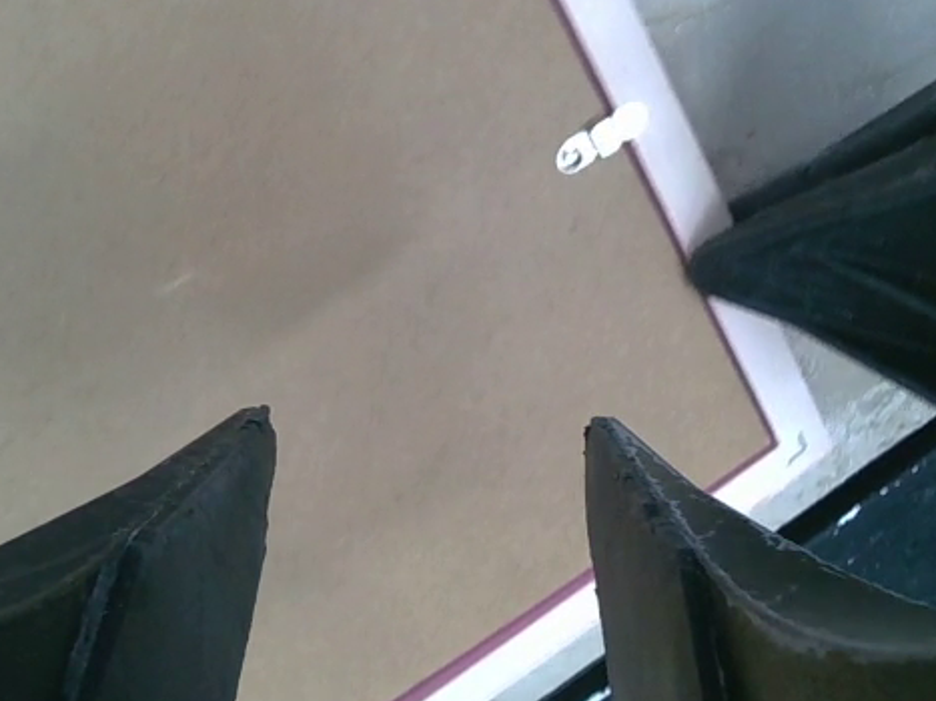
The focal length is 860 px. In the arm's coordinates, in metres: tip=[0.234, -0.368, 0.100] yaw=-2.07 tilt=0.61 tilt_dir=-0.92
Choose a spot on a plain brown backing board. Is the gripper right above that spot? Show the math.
Plain brown backing board: at (17, 103)
Spot straight below the gripper: (356, 299)
Gap right in the image ≈ -0.073 m
Gap up in the image ≈ 0.051 m
Image right, in the arm's axes = (cos(yaw), sin(yaw)) = (cos(-2.07), sin(-2.07)) = (-0.479, -0.878)
Image up, in the arm's axes = (-sin(yaw), cos(yaw)) = (0.878, -0.479)
Move = gap right × image right + gap up × image up = -0.073 × (-0.479, -0.878) + 0.051 × (0.878, -0.479) = (0.080, 0.040) m
Goal = tip + move = (0.234, -0.368) + (0.080, 0.040) = (0.314, -0.328) m
Distance to move = √(0.080² + 0.040²) = 0.089 m
Lined up (within 0.02 m)? 0.089 ≥ 0.02, so no
